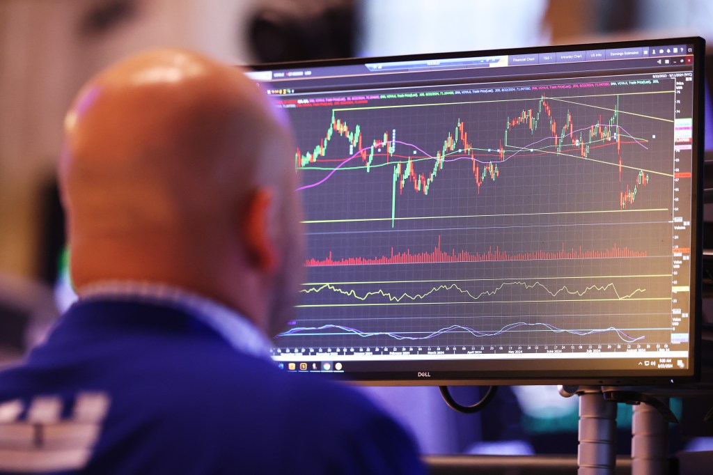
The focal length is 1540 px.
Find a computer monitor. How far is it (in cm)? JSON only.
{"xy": [499, 212], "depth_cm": 149.4}
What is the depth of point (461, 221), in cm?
150.2
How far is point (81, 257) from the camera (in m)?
1.08
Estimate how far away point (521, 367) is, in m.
1.46
